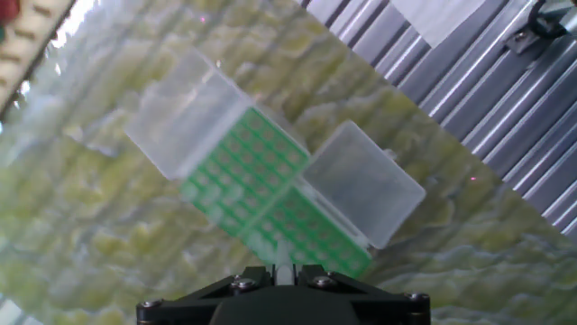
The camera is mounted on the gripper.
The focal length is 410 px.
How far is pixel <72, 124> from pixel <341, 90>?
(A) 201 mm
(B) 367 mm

(B)

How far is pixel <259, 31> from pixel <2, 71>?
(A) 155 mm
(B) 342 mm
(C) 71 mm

(B)

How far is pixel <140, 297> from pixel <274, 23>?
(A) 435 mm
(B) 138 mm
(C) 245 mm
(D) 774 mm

(A)

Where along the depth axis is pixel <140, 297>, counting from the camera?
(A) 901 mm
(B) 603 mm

(B)

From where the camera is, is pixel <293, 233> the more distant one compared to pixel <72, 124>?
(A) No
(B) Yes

(A)

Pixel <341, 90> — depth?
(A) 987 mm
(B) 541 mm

(B)

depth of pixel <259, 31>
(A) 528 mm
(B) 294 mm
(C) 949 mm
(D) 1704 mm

(A)

